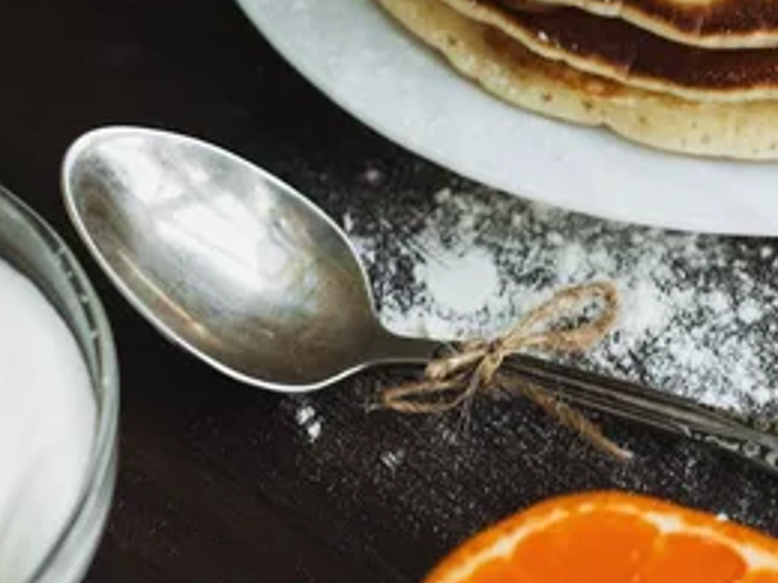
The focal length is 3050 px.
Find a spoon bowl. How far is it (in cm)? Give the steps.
Location: (225, 258)
Edges: (70, 150), (411, 360)
Apparent span = sqrt((411 - 70)^2 + (360 - 150)^2) = 400 px
Actual span ≈ 5.0 cm
Distance from the camera = focal length * actual span / apparent span = 3050 * 5.0 / 400 = 38.1 cm
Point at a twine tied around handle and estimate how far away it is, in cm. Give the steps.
Location: (525, 336)
Edges: (381, 408), (614, 324)
Apparent span = sqrt((614 - 381)^2 + (408 - 324)^2) = 248 px
Actual span ≈ 3.1 cm
Distance from the camera = focal length * actual span / apparent span = 3050 * 3.1 / 248 = 38.1 cm
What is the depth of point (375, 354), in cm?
37.5
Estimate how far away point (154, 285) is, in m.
0.377
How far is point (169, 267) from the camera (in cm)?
37.8
